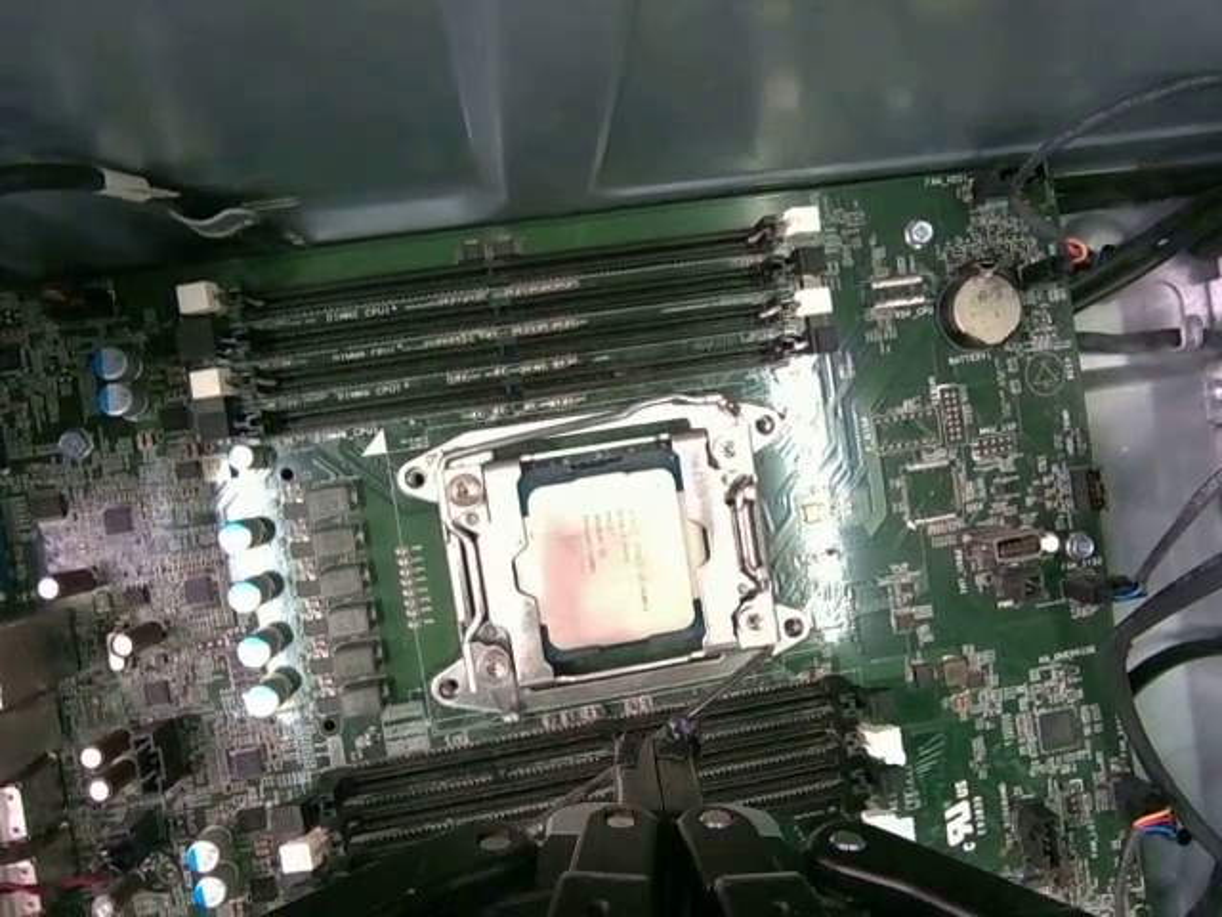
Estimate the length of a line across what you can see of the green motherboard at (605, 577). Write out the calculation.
True span: about 28.2 cm
Edge pixels: (74, 621), (1098, 537)
Apparent span = sqrt((1098 - 74)^2 + (621 - 537)^2) = 1027 px
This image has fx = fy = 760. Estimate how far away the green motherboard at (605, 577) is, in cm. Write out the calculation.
Depth = focal length * true span / apparent span = 760 * 28.2 / 1027 = 20.9 cm
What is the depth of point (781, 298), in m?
0.197
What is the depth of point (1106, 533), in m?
0.235
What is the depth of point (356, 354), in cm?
19.7
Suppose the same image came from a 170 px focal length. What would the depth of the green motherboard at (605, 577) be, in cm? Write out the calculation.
Depth = focal length * true span / apparent span = 170 * 28.2 / 1027 = 4.7 cm
